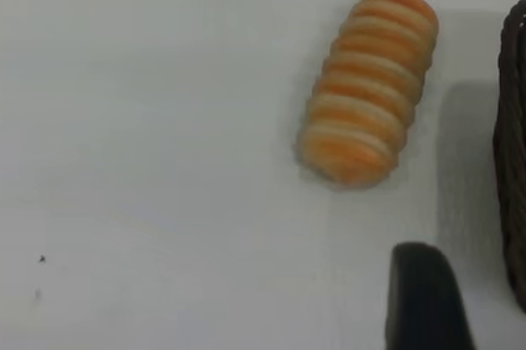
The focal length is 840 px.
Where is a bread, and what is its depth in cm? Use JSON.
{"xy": [370, 84], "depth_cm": 51.1}
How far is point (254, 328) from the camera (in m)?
0.467
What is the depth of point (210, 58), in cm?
55.9
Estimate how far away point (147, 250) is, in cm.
48.4
